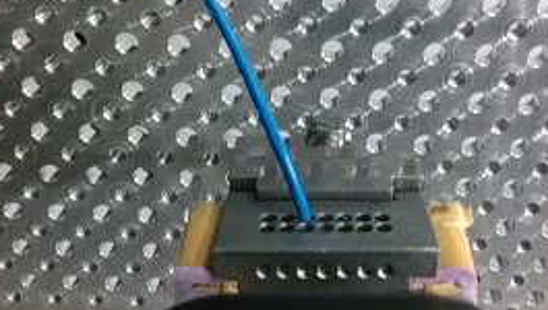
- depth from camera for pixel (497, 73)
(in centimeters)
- 24 cm
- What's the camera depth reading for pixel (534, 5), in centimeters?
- 22 cm
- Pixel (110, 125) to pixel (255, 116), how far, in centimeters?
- 6 cm
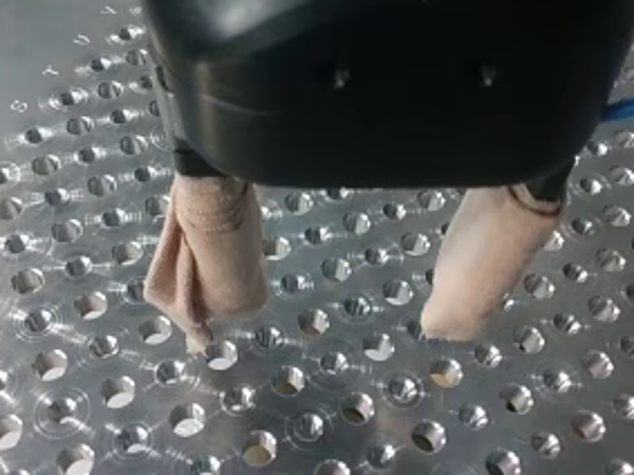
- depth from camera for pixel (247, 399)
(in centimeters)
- 18 cm
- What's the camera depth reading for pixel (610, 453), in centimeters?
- 18 cm
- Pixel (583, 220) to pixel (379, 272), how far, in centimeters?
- 8 cm
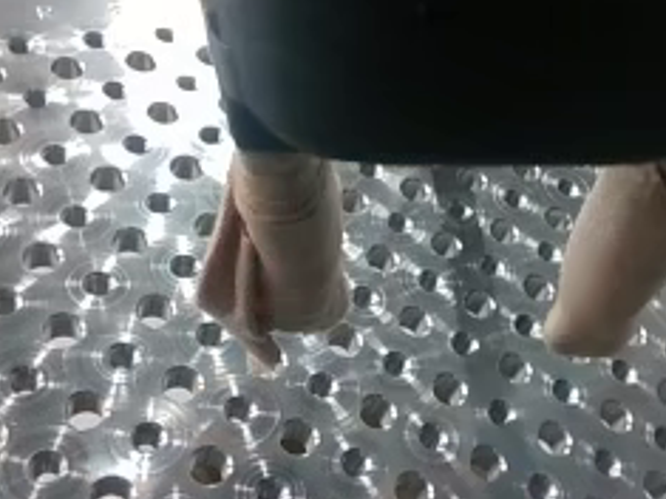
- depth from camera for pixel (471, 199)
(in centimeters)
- 25 cm
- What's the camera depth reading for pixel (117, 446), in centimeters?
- 18 cm
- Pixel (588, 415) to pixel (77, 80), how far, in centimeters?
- 16 cm
